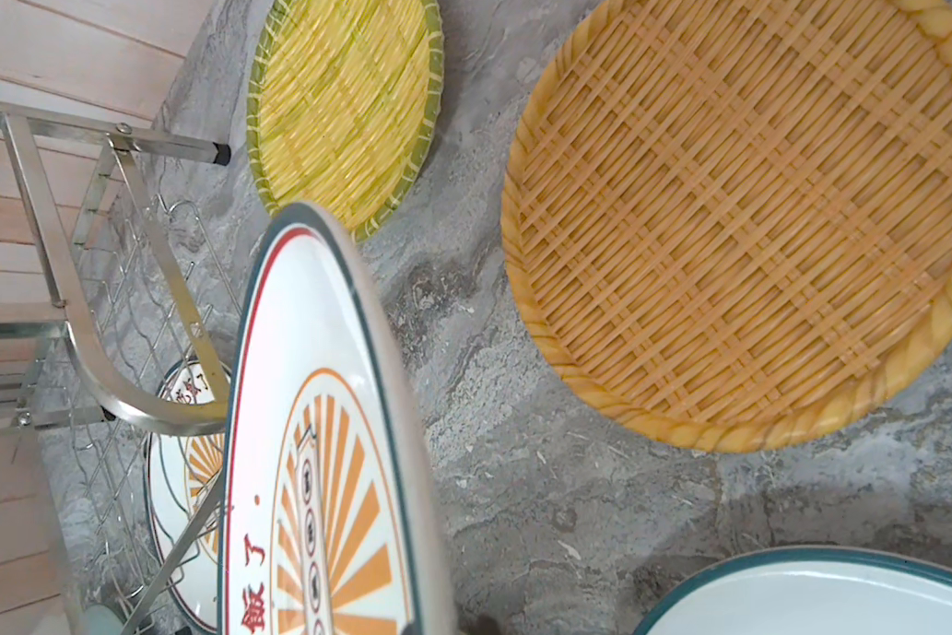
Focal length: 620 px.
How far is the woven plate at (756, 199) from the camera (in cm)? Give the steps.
Physical span: about 17.9 cm
Opposite edges: (599, 6), (913, 378)
Span in pixels = sqrt((913 - 599)^2 + (378 - 6)^2) = 487 px
Distance = focal length * physical span / span in pixels = 620 * 17.9 / 487 = 22.8 cm
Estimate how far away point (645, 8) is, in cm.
25.9
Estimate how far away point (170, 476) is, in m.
0.559
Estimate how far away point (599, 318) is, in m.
0.278
